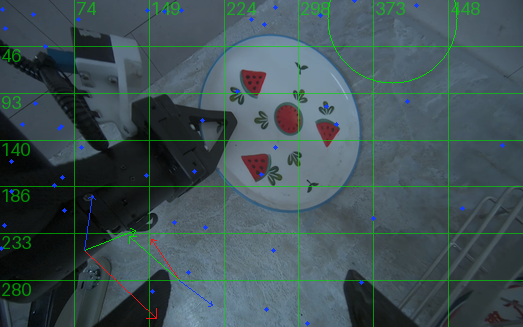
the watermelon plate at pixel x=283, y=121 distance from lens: 0.237 m.
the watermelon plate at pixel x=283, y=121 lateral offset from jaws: Right by 0.043 m.
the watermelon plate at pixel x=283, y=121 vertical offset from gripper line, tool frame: Up by 0.040 m.
